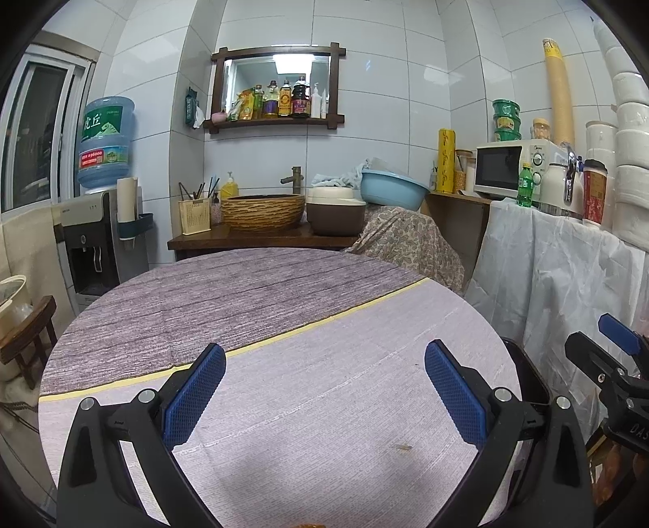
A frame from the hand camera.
Say whether the spot at pixel column 355, row 408 is located less than 40 centimetres from the camera that shot this.
yep

Do you think the spot at pixel column 419, row 77 or the spot at pixel column 197, row 437 is closer to the camera?
the spot at pixel column 197, row 437

Checking: how far is the spot at pixel column 248, row 333 from my camera right now? Round it. Spell it out.
thirty-four centimetres

What's the depth to the spot at pixel column 380, row 187? Round it. Spell it out.
one hundred one centimetres

Please report the distance between the lens and the spot at pixel column 204, row 223. Round it. Spell it out.
one hundred four centimetres

